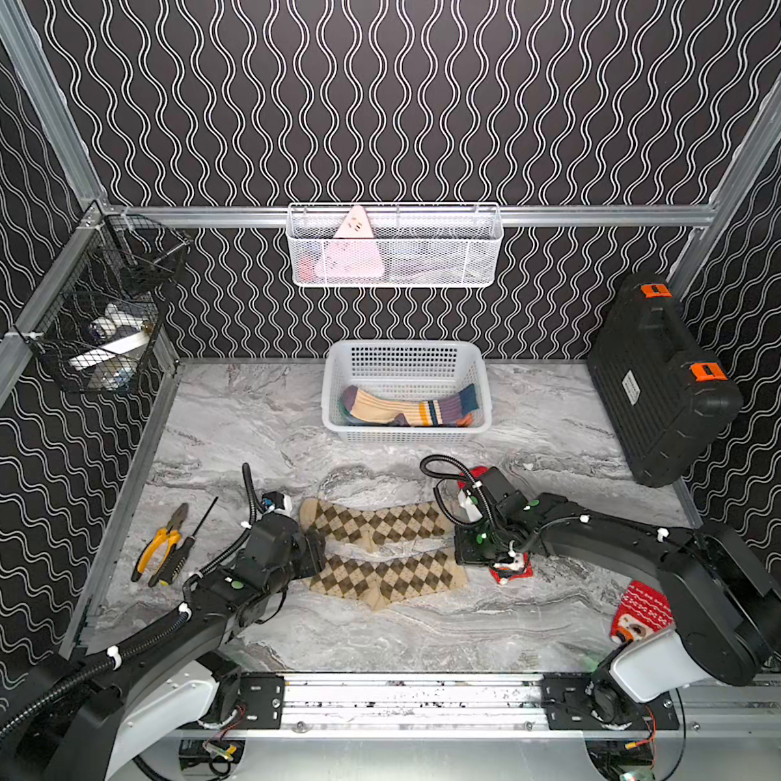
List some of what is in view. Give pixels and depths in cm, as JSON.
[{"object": "cream purple striped sock", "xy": [356, 404], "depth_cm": 110.4}, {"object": "white plastic basket", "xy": [383, 392], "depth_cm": 115.8}, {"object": "black tool case", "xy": [650, 388], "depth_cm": 93.5}, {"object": "white items in black basket", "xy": [112, 358], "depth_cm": 74.4}, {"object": "pink triangular item", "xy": [354, 252], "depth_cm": 87.8}]
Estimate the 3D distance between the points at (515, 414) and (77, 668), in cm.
93.7
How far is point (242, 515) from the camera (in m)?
0.97
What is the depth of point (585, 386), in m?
1.19
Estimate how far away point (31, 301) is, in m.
0.76
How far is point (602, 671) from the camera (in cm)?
66.6
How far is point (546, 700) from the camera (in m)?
0.76
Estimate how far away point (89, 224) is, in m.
0.91
